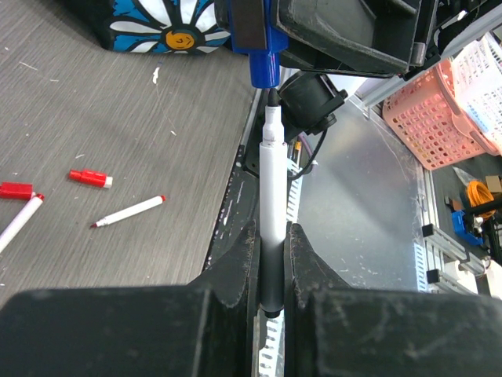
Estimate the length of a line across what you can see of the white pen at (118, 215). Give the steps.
Real size ≈ 8.5 cm
Edges: (90, 227), (164, 197)
Size in the image = √((164 - 90)² + (227 - 197)²) = 80 px
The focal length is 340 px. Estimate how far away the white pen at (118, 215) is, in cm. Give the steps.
Distance from the camera = focal length × real size / size in the image = 340 × 8.5 / 80 = 36.1 cm
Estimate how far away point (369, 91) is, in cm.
84.4
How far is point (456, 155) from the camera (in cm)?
86.8
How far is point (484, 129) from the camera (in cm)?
79.8
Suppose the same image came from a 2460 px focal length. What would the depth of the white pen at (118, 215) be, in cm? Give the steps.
Distance from the camera = focal length × real size / size in the image = 2460 × 8.5 / 80 = 261.4 cm
